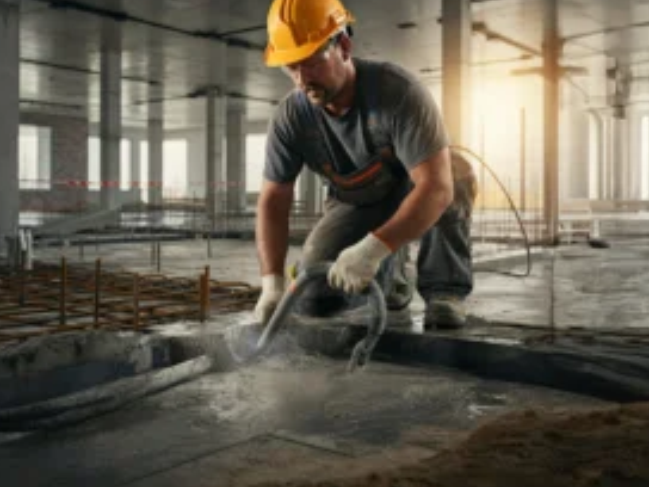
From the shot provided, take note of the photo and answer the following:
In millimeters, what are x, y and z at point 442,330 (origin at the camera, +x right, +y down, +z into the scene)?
(546, 407, 5598)

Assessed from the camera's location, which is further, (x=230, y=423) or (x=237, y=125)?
(x=237, y=125)

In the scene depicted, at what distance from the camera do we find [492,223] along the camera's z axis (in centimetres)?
2634

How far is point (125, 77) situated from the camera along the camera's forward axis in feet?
99.2

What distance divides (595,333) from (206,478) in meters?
3.23

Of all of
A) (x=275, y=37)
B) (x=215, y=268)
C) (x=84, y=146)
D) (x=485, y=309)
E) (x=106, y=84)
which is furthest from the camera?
(x=84, y=146)

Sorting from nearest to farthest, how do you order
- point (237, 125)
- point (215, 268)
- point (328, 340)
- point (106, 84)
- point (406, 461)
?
point (406, 461)
point (328, 340)
point (215, 268)
point (106, 84)
point (237, 125)

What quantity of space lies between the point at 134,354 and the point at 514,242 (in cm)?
1365

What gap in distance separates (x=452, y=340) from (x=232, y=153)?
29.5 meters

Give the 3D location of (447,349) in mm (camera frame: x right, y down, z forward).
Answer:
(507, 443, 4994)

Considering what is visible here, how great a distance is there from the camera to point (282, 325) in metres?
5.11

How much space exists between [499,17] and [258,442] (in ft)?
57.9

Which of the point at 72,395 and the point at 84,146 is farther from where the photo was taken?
the point at 84,146

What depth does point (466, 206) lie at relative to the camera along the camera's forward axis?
6060 mm

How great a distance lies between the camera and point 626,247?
1759cm

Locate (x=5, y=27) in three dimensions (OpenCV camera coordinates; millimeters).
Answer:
(-3467, -2343, 12659)

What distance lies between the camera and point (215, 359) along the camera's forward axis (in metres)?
4.76

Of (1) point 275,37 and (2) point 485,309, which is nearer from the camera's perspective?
(1) point 275,37

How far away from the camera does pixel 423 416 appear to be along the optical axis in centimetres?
396

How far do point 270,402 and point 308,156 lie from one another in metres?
1.35

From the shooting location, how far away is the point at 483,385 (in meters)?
4.58

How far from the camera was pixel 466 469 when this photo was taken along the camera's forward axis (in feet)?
9.87

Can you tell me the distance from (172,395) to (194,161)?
5133 centimetres
